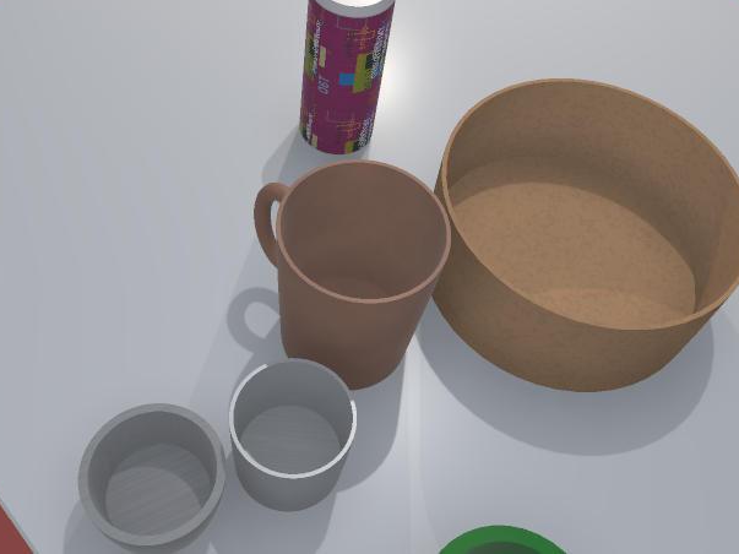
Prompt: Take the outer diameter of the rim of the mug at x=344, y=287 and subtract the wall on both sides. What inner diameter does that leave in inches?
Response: 3 inches

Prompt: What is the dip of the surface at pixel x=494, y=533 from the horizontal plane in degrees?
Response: 0°

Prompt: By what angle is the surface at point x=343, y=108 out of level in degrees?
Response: 90°

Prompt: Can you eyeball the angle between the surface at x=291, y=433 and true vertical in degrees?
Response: 90°

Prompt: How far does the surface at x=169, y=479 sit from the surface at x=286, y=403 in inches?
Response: 3 inches

